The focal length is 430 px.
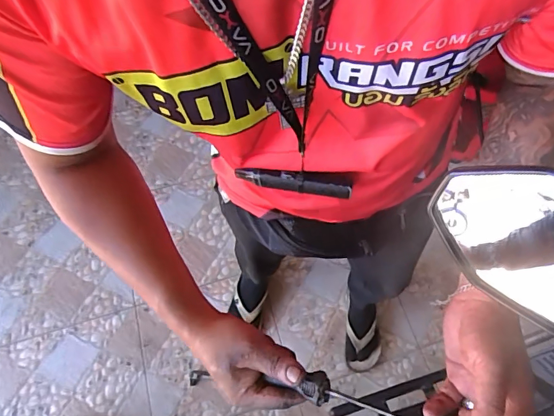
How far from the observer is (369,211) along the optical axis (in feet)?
1.777

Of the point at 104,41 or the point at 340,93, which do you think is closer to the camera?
the point at 104,41

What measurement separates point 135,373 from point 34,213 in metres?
0.712

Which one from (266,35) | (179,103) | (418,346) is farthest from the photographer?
(418,346)

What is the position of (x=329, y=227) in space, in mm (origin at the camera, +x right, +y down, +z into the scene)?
(75, 27, 590)

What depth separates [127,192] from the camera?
470 mm

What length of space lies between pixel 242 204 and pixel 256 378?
0.932ft

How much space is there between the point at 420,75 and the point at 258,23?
119mm

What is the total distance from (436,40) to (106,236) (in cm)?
35.4

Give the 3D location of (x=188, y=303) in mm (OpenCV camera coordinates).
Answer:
(-92, 101, 458)

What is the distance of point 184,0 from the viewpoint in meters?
0.251

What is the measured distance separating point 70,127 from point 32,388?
1.306 meters

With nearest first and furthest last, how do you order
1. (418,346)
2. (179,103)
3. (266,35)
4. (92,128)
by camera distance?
(266,35) < (179,103) < (92,128) < (418,346)

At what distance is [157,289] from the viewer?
0.453m

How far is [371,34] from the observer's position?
269mm

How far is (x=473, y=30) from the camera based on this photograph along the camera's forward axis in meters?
0.263

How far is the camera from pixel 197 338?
0.441m

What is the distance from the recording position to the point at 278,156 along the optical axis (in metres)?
0.409

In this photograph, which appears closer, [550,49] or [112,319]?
[550,49]

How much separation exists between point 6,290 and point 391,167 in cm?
155.6

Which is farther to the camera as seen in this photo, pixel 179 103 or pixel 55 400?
pixel 55 400

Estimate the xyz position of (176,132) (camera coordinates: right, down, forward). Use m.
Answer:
(-0.398, -0.303, 1.744)

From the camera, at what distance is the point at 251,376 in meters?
0.419
